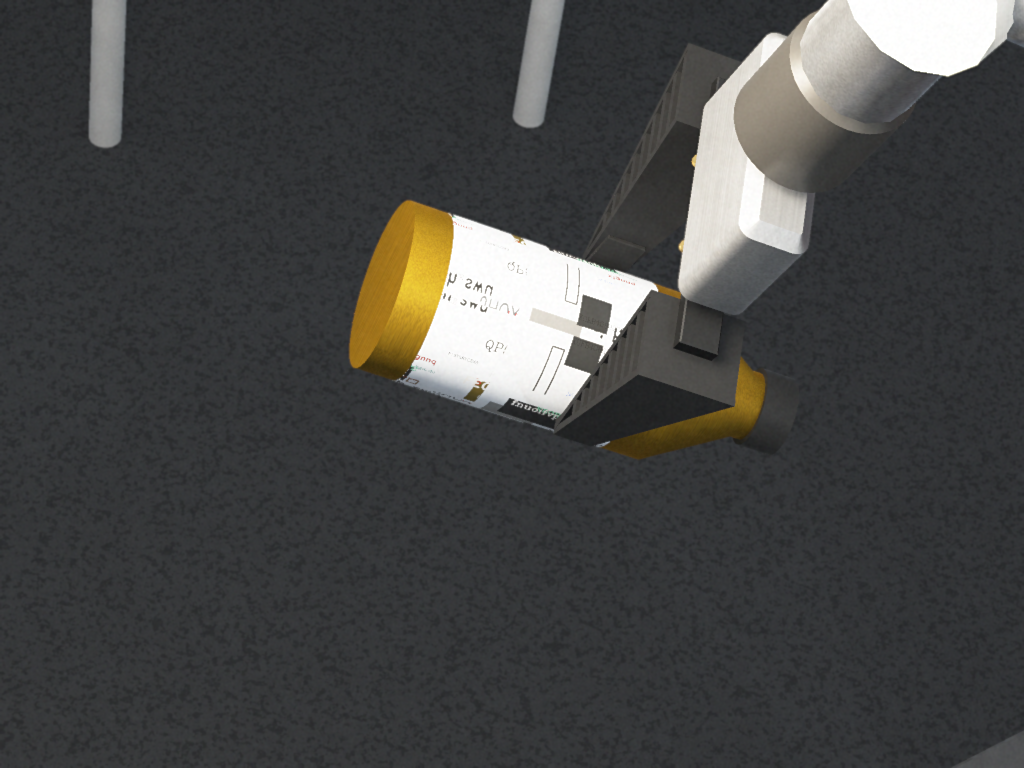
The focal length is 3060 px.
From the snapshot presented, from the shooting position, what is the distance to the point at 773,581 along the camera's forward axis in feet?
7.958

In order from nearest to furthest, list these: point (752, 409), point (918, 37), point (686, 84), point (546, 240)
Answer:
point (918, 37), point (686, 84), point (752, 409), point (546, 240)

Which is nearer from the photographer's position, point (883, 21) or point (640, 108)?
point (883, 21)

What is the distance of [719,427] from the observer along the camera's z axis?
112.2 centimetres

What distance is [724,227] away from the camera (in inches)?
38.36

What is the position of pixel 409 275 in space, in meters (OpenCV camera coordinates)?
(-0.036, -0.038, 1.072)

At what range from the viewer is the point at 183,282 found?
2566mm

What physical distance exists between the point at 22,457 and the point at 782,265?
59.95 inches

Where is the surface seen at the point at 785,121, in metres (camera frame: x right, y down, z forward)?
(0.084, -0.081, 0.943)

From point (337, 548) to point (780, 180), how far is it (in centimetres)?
146.1

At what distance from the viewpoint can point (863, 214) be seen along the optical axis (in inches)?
107.22

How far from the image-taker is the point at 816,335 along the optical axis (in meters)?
2.615

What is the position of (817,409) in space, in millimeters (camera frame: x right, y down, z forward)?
(255, 21, 2557)

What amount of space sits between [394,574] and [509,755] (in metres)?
0.187

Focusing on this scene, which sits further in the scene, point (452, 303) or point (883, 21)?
point (452, 303)

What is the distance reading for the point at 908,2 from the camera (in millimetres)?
868

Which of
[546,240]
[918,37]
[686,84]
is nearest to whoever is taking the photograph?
[918,37]

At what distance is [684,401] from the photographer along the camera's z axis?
101.3 cm

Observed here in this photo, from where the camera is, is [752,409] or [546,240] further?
[546,240]

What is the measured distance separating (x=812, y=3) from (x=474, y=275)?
1.883 meters

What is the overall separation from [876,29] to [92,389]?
1.656 m

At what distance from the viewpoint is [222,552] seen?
237.8 cm

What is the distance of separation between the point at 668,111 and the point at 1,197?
1.617m
